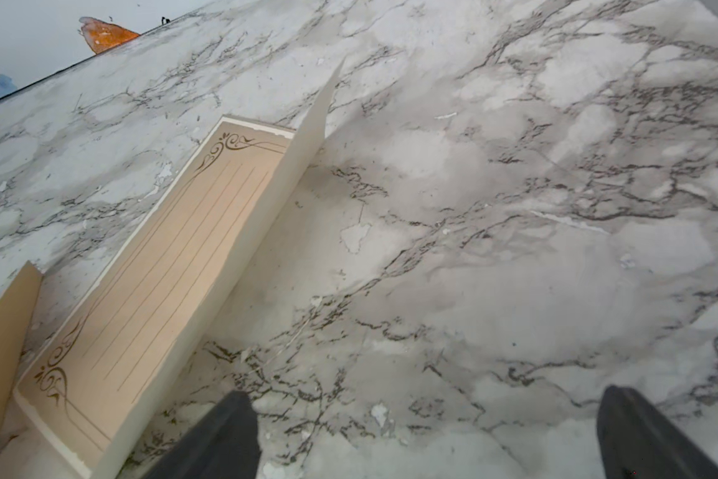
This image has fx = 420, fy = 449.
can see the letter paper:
yes
